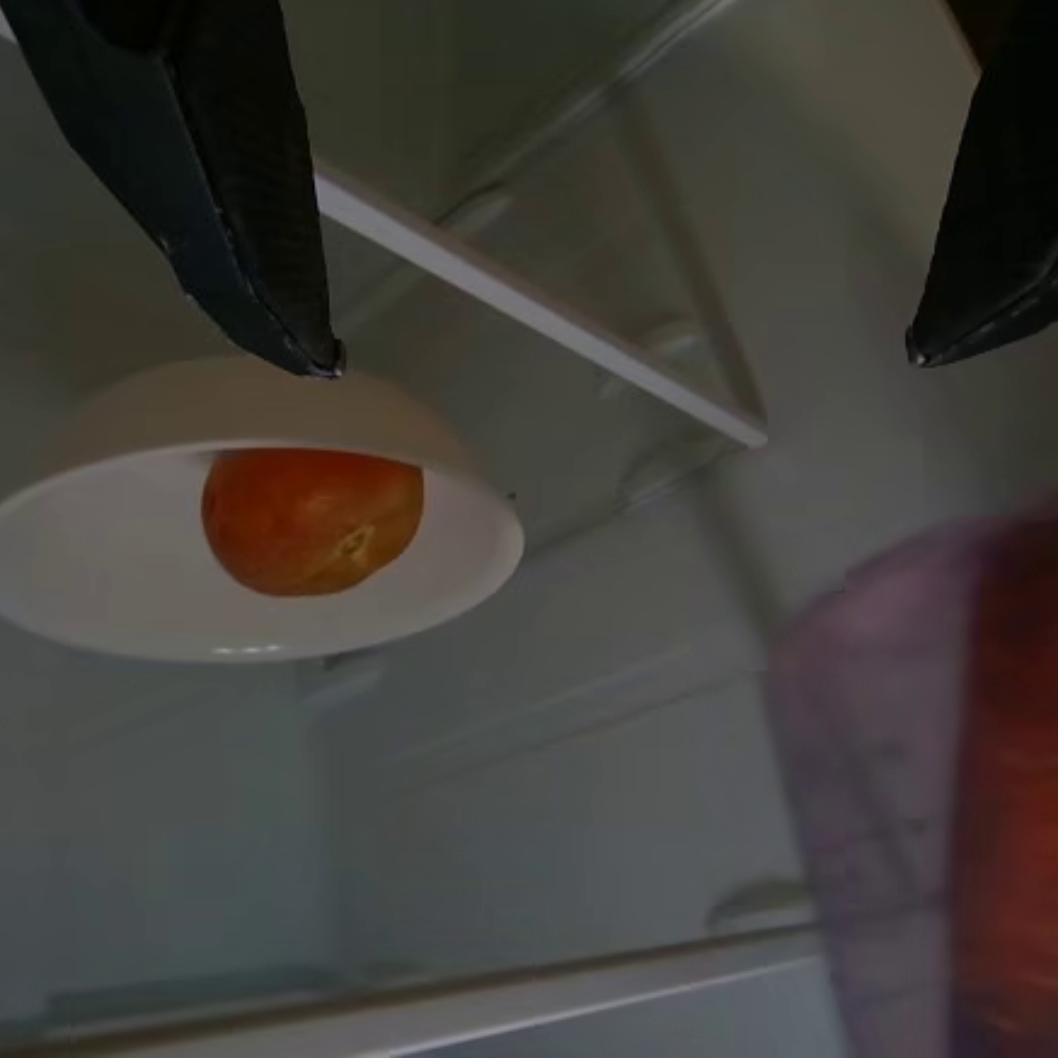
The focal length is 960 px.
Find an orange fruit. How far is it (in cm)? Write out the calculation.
Position in the image: (311, 521)
Opposite edges: (202, 522), (420, 522)
Size in pixels = 420 - 202 = 218 px
Physical size ≈ 6.3 cm
Distance from the camera = focal length * physical size / size in pixels = 960 * 6.3 / 218 = 27.7 cm
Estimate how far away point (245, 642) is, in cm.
33.9
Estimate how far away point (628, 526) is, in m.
0.418
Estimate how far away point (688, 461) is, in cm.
40.5
